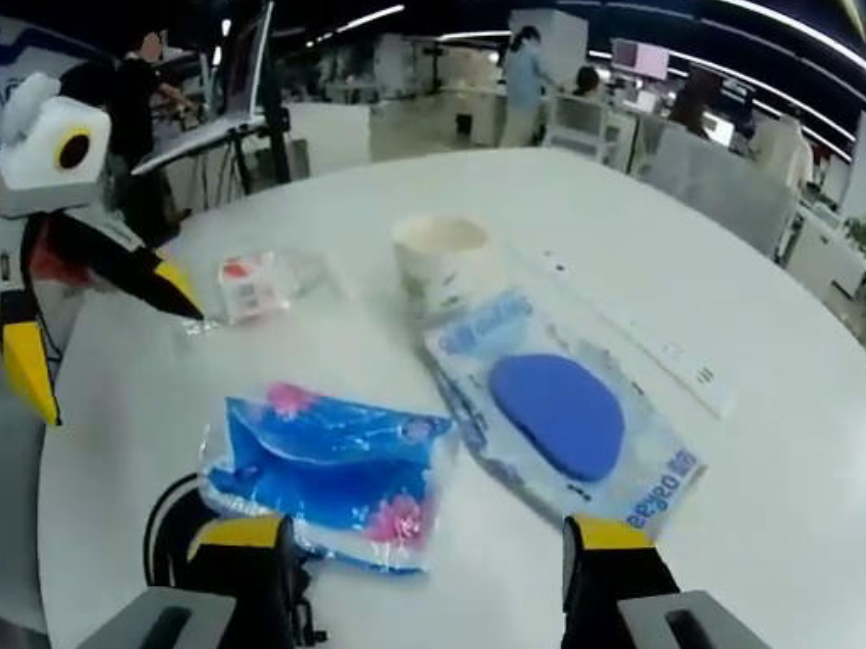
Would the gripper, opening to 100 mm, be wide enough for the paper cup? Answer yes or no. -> Yes.
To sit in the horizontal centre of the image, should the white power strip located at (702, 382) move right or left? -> Left.
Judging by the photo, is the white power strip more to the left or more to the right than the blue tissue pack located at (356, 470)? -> Right.
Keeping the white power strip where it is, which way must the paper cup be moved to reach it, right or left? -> Right.
